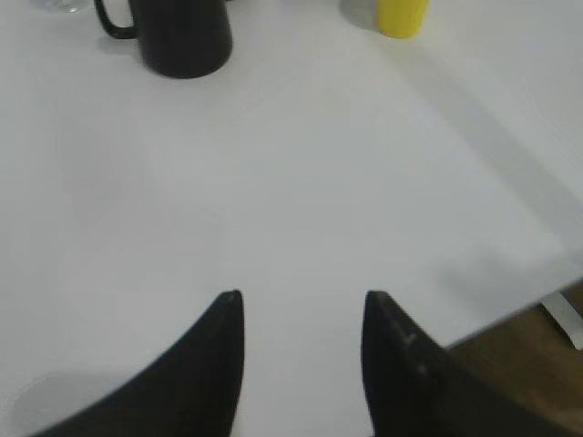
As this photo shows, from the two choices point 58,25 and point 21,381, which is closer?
point 21,381

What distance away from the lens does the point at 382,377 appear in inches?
3.81

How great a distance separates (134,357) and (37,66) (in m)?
0.322

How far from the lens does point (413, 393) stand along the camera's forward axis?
7.5 centimetres

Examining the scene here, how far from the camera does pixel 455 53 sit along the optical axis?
45.7 cm

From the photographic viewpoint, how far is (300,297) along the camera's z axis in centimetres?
29.9

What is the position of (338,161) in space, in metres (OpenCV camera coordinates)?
(0.039, -0.034, 0.370)

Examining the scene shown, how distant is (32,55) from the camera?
45.4 cm

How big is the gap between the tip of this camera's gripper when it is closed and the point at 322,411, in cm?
16.3

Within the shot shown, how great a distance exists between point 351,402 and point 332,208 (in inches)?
5.45

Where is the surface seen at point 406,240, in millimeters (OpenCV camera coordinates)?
(83, 27, 325)

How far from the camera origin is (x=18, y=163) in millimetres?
369

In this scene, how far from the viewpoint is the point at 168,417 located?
0.065 meters

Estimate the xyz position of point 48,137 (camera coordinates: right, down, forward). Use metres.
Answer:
(-0.208, -0.057, 0.387)

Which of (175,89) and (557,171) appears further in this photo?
(175,89)

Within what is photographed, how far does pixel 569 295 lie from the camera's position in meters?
0.299

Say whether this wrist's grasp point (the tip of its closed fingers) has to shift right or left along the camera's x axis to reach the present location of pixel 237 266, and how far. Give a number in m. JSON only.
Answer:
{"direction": "left", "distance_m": 0.041}

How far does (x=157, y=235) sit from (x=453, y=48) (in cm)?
34.6

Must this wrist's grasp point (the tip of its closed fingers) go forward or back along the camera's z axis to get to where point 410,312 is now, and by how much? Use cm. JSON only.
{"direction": "forward", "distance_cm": 17.3}

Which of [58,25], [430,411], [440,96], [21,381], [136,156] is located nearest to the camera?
[430,411]

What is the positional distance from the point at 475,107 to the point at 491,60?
76 mm

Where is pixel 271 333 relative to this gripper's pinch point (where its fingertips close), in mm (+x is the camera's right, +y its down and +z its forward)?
(-16, 48, 165)

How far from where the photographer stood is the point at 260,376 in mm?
270

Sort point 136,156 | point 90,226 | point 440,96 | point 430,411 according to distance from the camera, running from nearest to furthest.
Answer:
1. point 430,411
2. point 90,226
3. point 136,156
4. point 440,96

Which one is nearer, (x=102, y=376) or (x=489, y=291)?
(x=102, y=376)

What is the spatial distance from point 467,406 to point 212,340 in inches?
1.87

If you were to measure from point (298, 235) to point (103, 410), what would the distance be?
0.263 m
